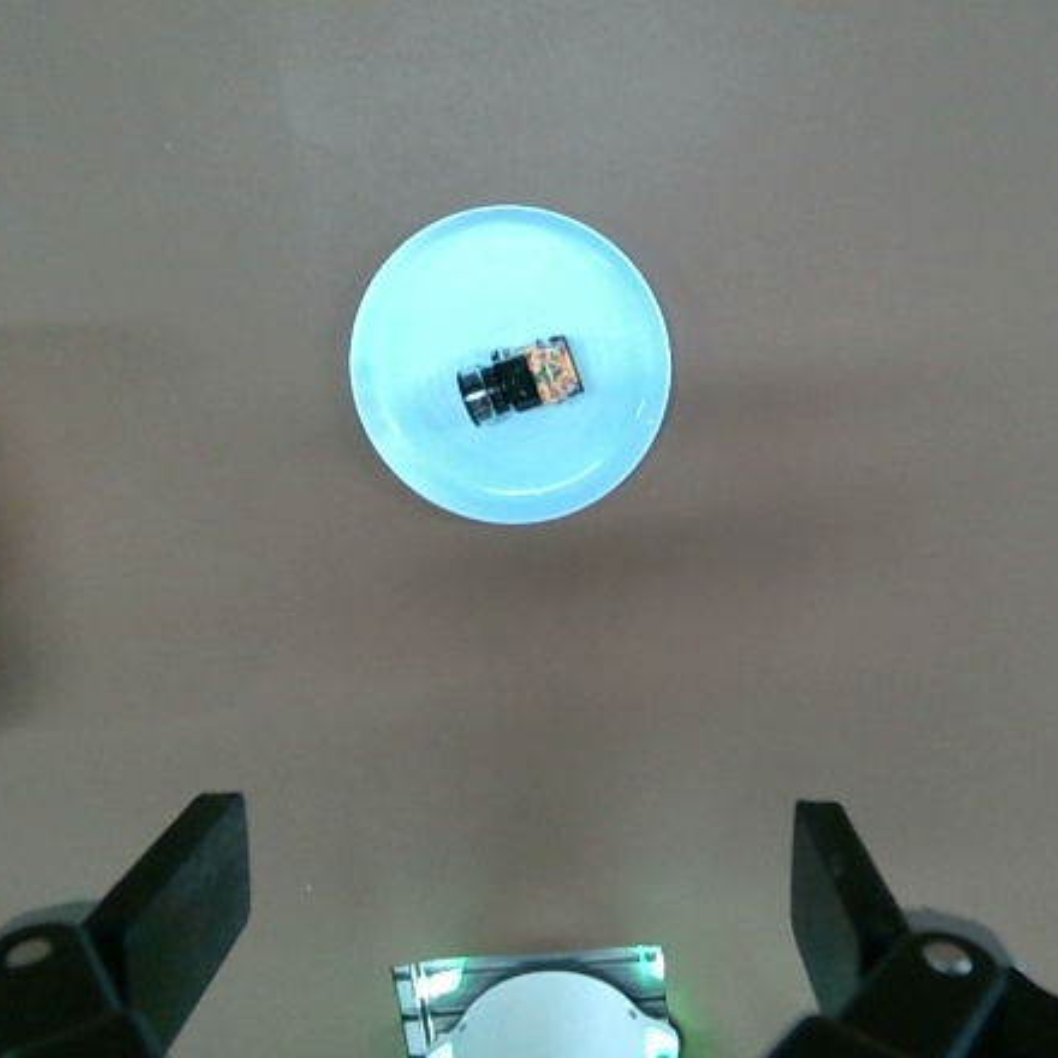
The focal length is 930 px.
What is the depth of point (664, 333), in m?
0.53
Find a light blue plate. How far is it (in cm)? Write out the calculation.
Position in the image: (479, 282)
Edges: (349, 365), (669, 365)
Apparent size = 669 − 349 = 320 px
True size ≈ 18.5 cm
Depth = focal length × true size / apparent size = 930 × 18.5 / 320 = 53.8 cm
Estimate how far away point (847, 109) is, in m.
0.52
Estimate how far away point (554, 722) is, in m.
0.62
